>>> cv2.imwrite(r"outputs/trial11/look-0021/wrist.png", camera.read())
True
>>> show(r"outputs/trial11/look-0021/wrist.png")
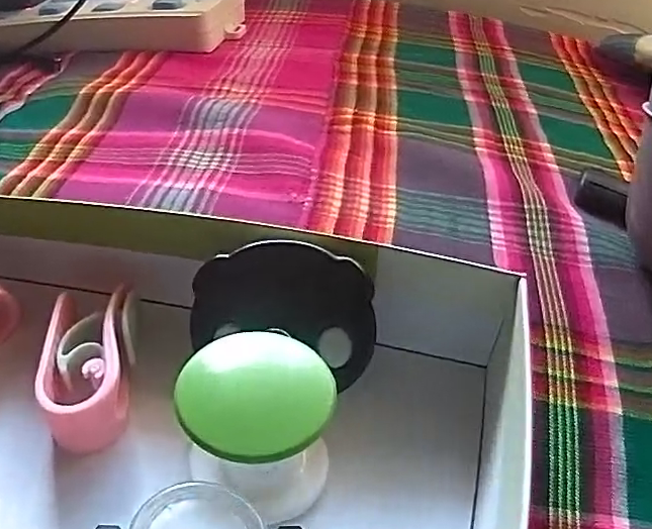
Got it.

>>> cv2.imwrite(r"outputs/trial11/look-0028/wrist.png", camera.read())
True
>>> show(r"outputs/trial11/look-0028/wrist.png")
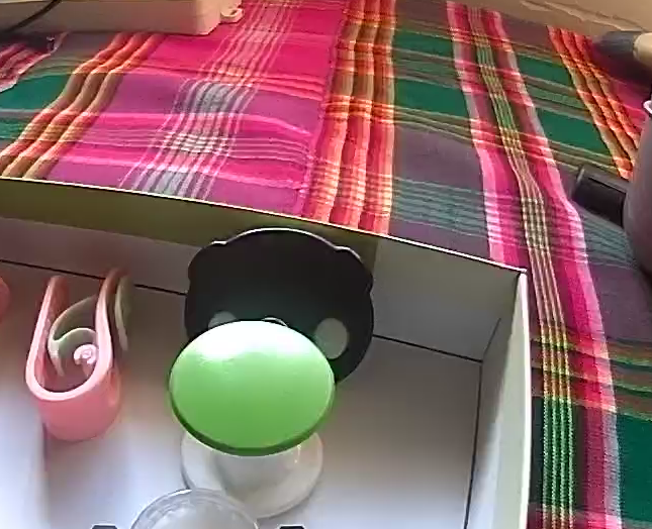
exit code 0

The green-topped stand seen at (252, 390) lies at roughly 11.9 cm from the camera.
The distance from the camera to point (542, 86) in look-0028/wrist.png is 33.8 cm.
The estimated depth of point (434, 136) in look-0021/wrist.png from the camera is 28.0 cm.
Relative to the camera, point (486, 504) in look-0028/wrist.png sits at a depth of 12.4 cm.
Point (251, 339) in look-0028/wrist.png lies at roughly 12.9 cm from the camera.
